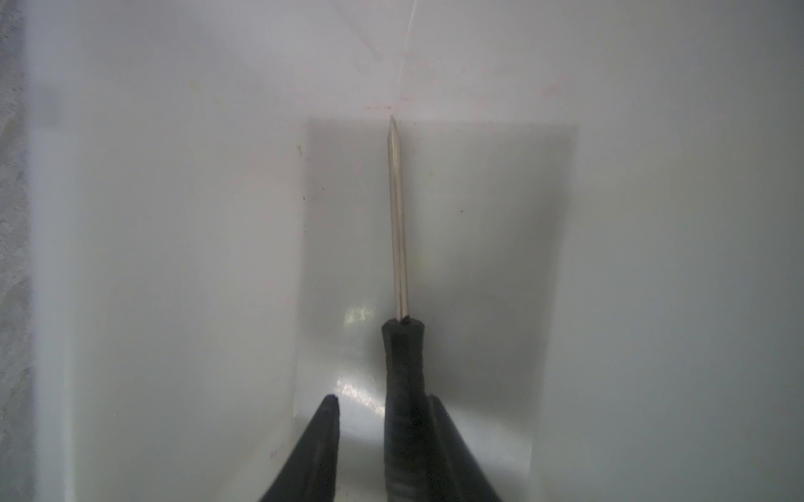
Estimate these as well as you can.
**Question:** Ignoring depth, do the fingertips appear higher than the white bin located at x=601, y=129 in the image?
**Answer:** No.

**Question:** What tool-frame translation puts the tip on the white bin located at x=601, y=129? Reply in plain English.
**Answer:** The fingertips need to go 7 centimetres right, 8 centimetres up and 4 centimetres forward.

